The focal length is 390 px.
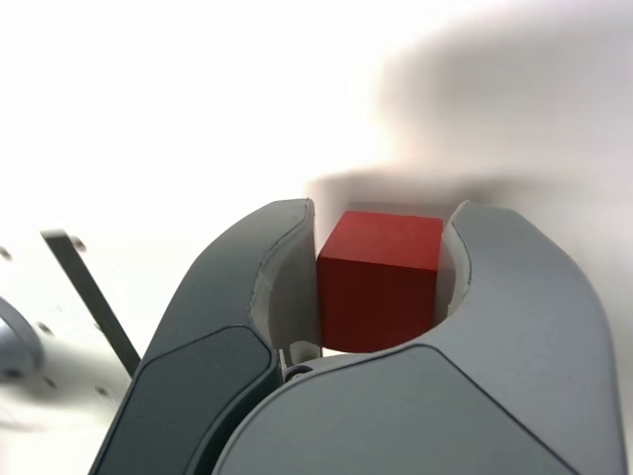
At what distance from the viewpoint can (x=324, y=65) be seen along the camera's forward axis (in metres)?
0.155

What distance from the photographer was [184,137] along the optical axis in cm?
18.5

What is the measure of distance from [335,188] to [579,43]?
0.105 m

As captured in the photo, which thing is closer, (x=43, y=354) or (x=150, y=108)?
(x=150, y=108)

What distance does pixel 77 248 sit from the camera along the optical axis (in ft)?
0.782

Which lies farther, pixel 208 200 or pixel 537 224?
pixel 208 200

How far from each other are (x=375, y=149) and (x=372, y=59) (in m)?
0.036

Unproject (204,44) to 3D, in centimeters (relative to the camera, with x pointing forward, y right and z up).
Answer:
(16.1, -4.6, 8.2)

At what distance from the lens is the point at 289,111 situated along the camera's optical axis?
6.60 inches

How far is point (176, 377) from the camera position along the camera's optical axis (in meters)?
0.067

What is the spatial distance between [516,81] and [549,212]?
0.191ft

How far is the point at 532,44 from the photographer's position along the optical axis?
13.7 cm

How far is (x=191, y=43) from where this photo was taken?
16.2 cm

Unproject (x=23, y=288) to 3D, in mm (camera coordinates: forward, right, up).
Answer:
(270, -205, -36)

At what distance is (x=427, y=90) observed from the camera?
0.152m

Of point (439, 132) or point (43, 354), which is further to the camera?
point (43, 354)

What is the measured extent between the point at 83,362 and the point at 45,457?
0.203m

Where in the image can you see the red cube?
(381,277)
